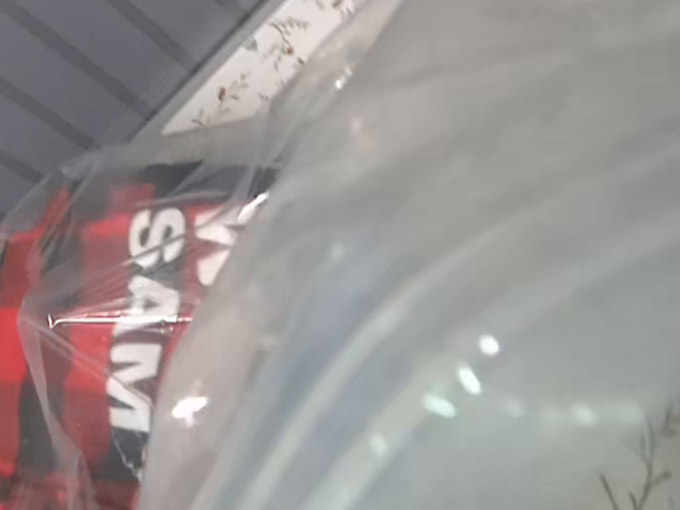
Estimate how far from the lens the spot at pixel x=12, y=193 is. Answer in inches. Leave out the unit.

21.1

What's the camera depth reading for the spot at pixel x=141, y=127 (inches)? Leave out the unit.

21.8

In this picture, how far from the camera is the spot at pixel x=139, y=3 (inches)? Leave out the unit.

18.8

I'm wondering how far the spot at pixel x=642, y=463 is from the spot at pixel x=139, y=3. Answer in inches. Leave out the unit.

15.5

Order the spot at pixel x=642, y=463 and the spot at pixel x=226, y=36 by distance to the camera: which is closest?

spot at pixel x=642, y=463

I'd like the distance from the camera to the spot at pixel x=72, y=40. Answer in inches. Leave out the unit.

18.5

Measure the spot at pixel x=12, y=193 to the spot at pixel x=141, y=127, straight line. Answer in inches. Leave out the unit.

5.0

